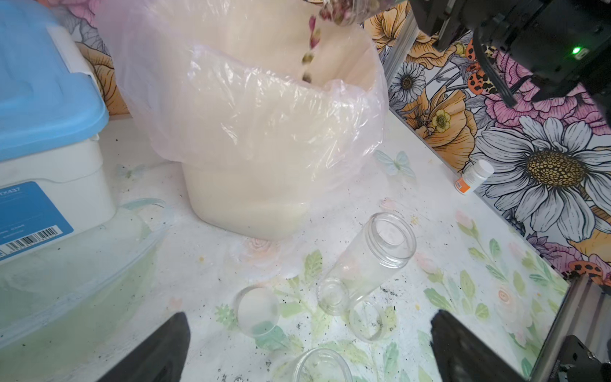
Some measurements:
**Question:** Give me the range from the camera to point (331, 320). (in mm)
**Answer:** Looks like 355 millimeters.

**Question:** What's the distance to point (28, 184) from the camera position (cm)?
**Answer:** I'd estimate 24.4 centimeters.

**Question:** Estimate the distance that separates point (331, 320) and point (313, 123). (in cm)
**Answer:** Just about 27.8 centimeters.

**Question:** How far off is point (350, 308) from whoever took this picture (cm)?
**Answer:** 36.9 centimeters.

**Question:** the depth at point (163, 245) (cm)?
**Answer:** About 35.6 centimeters.

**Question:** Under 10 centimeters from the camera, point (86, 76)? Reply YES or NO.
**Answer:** NO

